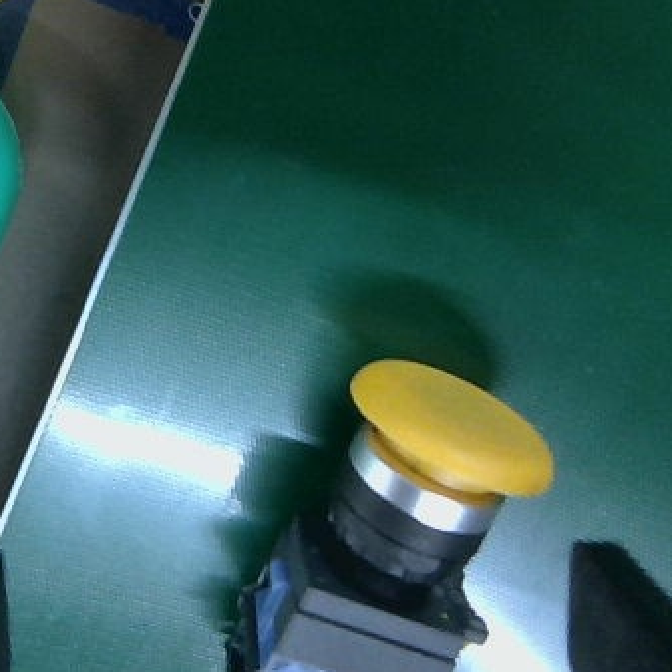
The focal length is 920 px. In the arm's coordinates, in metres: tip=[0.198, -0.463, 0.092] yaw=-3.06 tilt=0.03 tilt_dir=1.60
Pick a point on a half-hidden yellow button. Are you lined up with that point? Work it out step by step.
Half-hidden yellow button: at (432, 504)
Spot straight below the gripper: (274, 520)
Offset right in the picture ≈ 0.027 m
Offset up in the picture ≈ 0.010 m
Picture right, in the arm's axes = (cos(yaw), sin(yaw)) = (cos(-3.06), sin(-3.06)) = (-0.997, -0.082)
Picture up, in the arm's axes = (-sin(yaw), cos(yaw)) = (0.082, -0.997)
Move = offset right · picture right + offset up · picture up = 0.027 · (-0.997, -0.082) + 0.010 · (0.082, -0.997) = (-0.026, -0.012) m
New position = tip + move = (0.198, -0.463) + (-0.026, -0.012) = (0.172, -0.475) m
Length of the move = √((-0.026)² + (-0.012)²) = 0.029 m
Lined up (within 0.02 m)? 0.029 ≥ 0.02, so no
